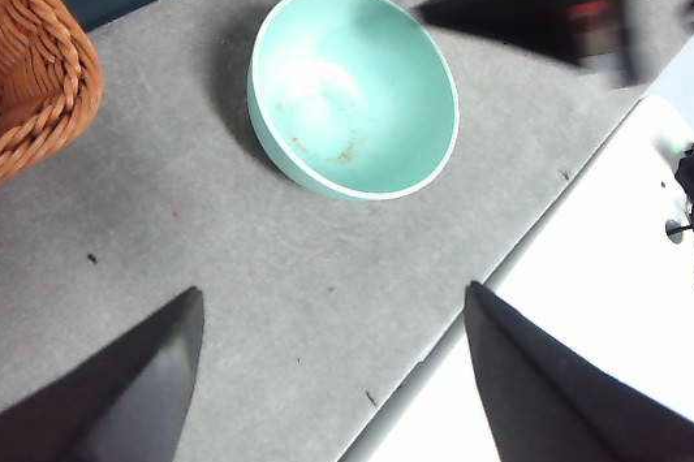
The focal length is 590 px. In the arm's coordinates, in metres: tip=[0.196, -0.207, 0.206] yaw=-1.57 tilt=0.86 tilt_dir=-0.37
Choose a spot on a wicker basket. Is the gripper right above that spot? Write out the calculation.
Wicker basket: at (18, 67)
Where the gripper would land: (187, 372)
Gap right in the picture ≈ -0.091 m
Gap up in the picture ≈ 0.119 m
Picture right, in the arm's axes = (cos(yaw), sin(yaw)) = (cos(-1.57), sin(-1.57)) = (0.001, -1.000)
Picture up, in the arm's axes = (-sin(yaw), cos(yaw)) = (1.000, 0.001)
Move = gap right · picture right + gap up · picture up = -0.091 · (0.001, -1.000) + 0.119 · (1.000, 0.001) = (0.119, 0.091) m
Goal = tip + move = (0.196, -0.207) + (0.119, 0.091) = (0.315, -0.116) m
Length of the move = √(0.119² + 0.091²) = 0.150 m
Lined up (within 0.02 m)? 0.150 ≥ 0.02, so no
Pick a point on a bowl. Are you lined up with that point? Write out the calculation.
Bowl: at (354, 113)
Where the gripper would land: (187, 372)
Gap right in the picture ≈ 0.087 m
Gap up in the picture ≈ 0.153 m
Picture right, in the arm's axes = (cos(yaw), sin(yaw)) = (cos(-1.57), sin(-1.57)) = (0.001, -1.000)
Picture up, in the arm's axes = (-sin(yaw), cos(yaw)) = (1.000, 0.001)
Move = gap right · picture right + gap up · picture up = 0.087 · (0.001, -1.000) + 0.153 · (1.000, 0.001) = (0.153, -0.087) m
Goal = tip + move = (0.196, -0.207) + (0.153, -0.087) = (0.349, -0.294) m
Length of the move = √(0.153² + (-0.087)²) = 0.176 m
Lined up (within 0.02 m)? 0.176 ≥ 0.02, so no
